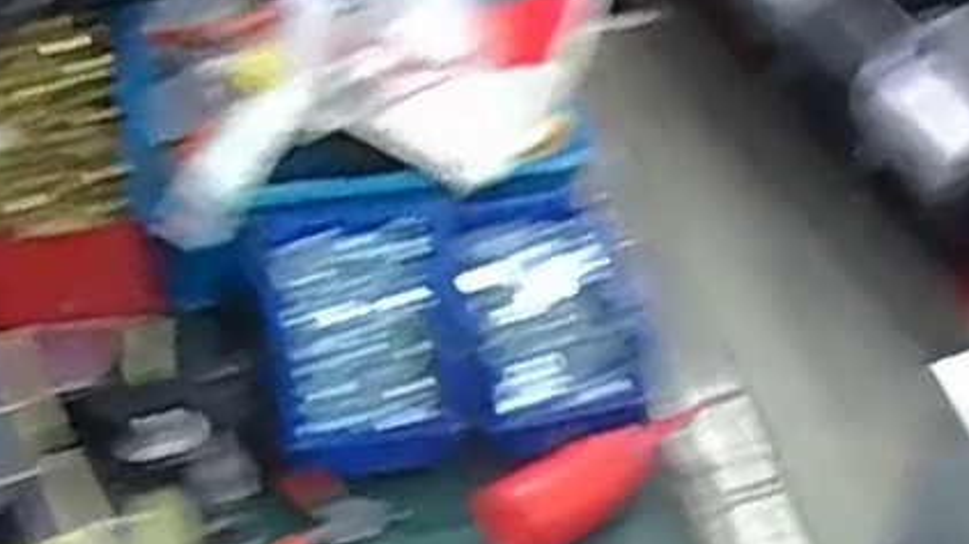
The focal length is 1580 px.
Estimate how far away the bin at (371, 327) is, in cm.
94.2
